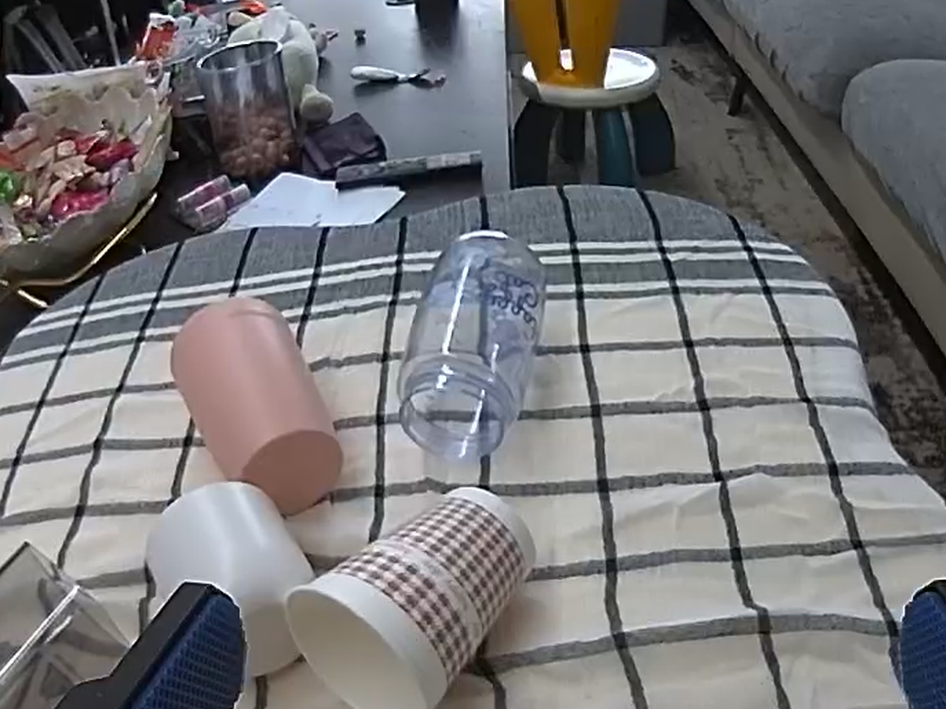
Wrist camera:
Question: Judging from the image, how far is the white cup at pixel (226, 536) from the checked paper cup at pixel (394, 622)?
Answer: Approx. 88 mm.

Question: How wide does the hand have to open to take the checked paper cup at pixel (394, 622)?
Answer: Approx. 59 mm.

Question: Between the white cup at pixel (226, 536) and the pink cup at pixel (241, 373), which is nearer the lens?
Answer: The white cup.

